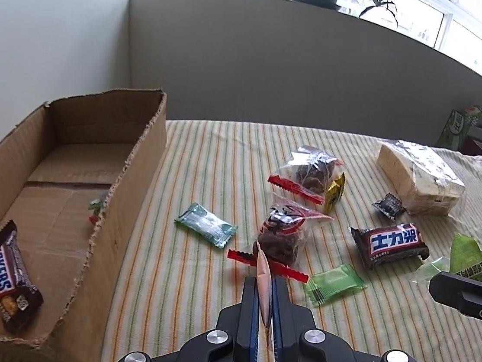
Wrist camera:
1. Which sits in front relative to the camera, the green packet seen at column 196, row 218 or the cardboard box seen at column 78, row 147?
The green packet
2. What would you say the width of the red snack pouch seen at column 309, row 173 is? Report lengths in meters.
About 0.047 m
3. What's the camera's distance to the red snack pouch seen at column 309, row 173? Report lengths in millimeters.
About 244 mm
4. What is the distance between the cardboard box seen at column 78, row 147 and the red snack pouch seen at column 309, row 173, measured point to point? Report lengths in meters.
About 0.264 m
